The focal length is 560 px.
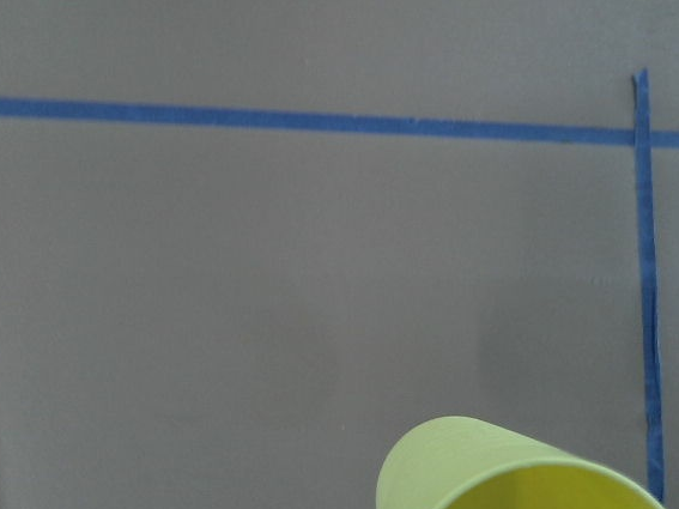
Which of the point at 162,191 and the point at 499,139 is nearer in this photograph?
the point at 162,191

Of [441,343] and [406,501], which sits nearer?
[406,501]

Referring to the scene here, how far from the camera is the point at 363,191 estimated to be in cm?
29.7

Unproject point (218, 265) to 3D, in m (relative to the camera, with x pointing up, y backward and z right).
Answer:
(-0.006, -0.285, -0.062)

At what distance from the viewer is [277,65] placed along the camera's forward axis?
299 millimetres

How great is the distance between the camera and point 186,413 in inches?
10.86

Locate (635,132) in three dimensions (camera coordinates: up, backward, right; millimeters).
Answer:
(70, -317, 168)

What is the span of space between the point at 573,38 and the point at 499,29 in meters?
0.04

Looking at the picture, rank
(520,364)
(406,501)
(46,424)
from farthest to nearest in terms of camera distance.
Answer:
(520,364) → (46,424) → (406,501)

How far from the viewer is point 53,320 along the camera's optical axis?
0.27 m

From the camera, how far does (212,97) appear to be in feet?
0.96

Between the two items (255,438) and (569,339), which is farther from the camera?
(569,339)

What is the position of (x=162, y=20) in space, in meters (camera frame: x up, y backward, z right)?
(0.122, -0.295, -0.092)

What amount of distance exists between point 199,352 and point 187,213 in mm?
71

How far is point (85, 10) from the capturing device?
0.29 meters

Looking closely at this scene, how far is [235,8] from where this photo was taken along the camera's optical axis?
0.30 meters

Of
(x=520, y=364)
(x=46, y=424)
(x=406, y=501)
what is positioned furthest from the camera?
(x=520, y=364)

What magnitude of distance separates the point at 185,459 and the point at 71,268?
0.11 metres

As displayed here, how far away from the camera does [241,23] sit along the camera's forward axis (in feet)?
0.98

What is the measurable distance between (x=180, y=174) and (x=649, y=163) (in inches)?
10.23

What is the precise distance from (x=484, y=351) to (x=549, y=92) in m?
0.15

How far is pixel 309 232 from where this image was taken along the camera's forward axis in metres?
0.29

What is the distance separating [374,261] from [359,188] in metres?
0.04
